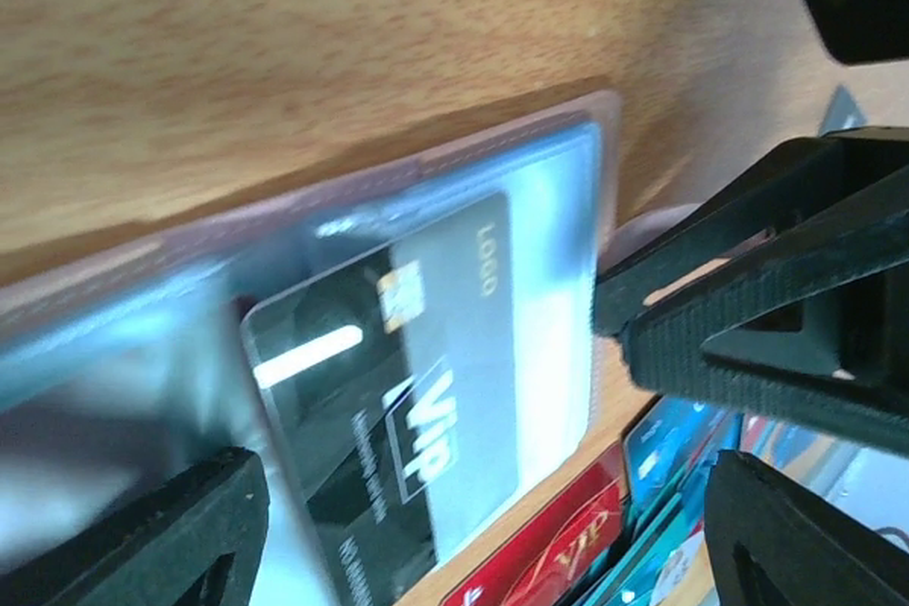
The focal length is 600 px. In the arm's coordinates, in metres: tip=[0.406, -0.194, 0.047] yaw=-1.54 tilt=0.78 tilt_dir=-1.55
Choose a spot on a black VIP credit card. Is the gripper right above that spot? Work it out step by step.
Black VIP credit card: pixel (383, 359)
Spot straight below the gripper: (390, 409)
Gap right in the image ≈ -0.001 m
Gap up in the image ≈ 0.012 m
Image right, in the arm's axes = (cos(yaw), sin(yaw)) = (cos(-1.54), sin(-1.54)) = (0.031, -1.000)
Image up, in the arm's axes = (-sin(yaw), cos(yaw)) = (1.000, 0.031)
Move = gap right × image right + gap up × image up = -0.001 × (0.031, -1.000) + 0.012 × (1.000, 0.031) = (0.012, 0.001) m
New position = tip + move = (0.406, -0.194) + (0.012, 0.001) = (0.418, -0.193) m
Length of the move = √(0.012² + 0.001²) = 0.012 m
Lined up (within 0.02 m)? 0.012 < 0.02, so yes
